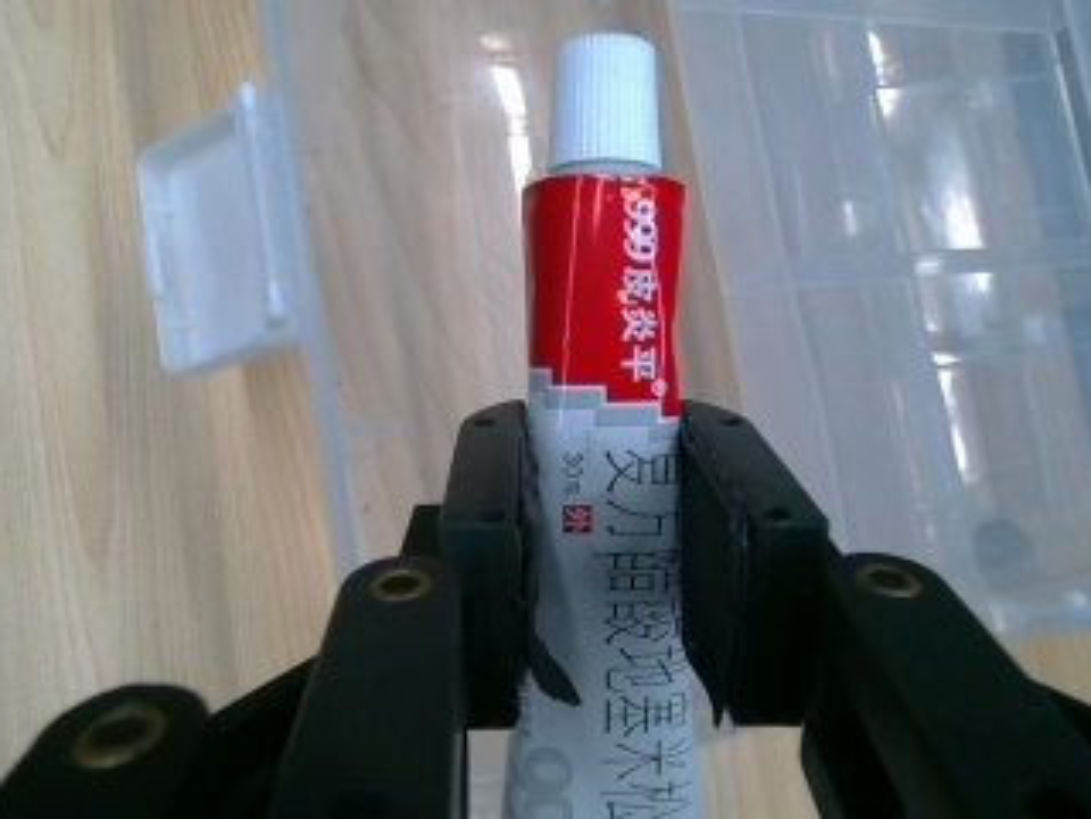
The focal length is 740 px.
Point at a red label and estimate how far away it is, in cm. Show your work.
Position in the image: (605, 220)
Edges: (597, 385), (604, 180)
Size in pixels = √((604 − 597)² + (385 − 180)²) = 205 px
True size ≈ 2.6 cm
Distance = focal length × true size ÷ size in pixels = 740 × 2.6 ÷ 205 = 9.4 cm
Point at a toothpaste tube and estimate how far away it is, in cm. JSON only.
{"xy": [598, 762], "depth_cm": 9.4}
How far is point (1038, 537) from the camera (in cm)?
38.1
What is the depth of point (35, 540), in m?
0.245
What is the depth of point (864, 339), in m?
0.360
